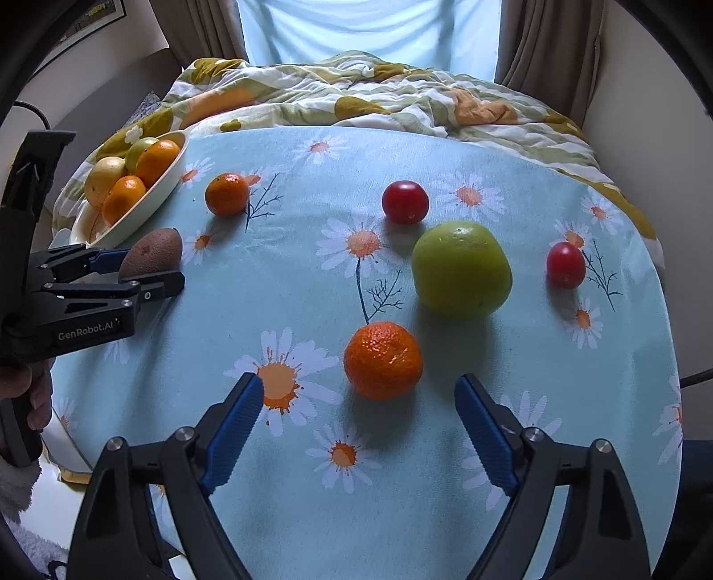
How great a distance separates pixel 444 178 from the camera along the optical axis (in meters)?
0.202

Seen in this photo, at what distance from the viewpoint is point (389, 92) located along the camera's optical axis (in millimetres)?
679

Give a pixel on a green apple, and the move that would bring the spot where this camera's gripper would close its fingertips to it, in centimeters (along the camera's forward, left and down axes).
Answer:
[461, 268], offset (-1.7, -4.4, -5.2)

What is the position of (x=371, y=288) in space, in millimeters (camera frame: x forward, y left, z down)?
(161, -9, -10)

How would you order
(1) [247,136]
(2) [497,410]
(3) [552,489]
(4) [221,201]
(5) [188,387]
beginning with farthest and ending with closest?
(1) [247,136] > (4) [221,201] > (5) [188,387] > (2) [497,410] > (3) [552,489]

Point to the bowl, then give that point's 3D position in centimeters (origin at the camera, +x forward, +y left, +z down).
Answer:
(147, 196), at (18.2, 19.2, -9.9)

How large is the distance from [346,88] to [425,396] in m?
1.000

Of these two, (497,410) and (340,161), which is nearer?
(497,410)

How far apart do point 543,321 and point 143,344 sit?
27.5cm

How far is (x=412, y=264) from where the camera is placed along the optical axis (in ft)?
0.439

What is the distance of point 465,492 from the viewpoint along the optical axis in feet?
0.349

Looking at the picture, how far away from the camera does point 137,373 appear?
145 mm

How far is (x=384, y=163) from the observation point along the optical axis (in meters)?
0.215

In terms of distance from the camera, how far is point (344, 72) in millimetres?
729

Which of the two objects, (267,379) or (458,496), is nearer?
(458,496)

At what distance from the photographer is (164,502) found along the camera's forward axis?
104 mm

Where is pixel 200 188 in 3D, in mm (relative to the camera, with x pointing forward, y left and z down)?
(226, 159, -118)

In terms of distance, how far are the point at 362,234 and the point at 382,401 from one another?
0.107 meters

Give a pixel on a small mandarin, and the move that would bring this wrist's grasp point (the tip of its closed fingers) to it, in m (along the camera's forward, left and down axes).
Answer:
(383, 359), offset (-0.017, -0.010, -0.014)

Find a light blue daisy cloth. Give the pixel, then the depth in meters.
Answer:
(312, 277), 0.168 meters

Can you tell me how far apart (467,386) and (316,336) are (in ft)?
0.279

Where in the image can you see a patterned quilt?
[357, 94]
